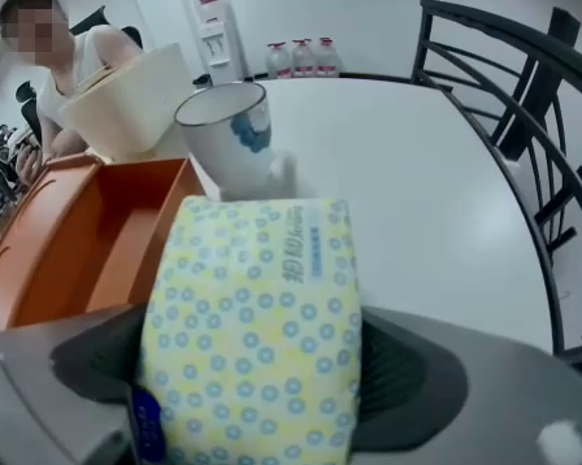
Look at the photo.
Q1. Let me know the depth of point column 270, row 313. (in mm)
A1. approximately 66 mm

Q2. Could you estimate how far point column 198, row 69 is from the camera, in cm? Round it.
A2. approximately 169 cm

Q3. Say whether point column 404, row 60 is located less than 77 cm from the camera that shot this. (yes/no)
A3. no

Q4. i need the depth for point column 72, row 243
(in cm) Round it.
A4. approximately 13 cm

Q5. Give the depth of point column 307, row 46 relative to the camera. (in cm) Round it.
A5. approximately 154 cm

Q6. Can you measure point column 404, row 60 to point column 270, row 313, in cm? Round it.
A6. approximately 279 cm

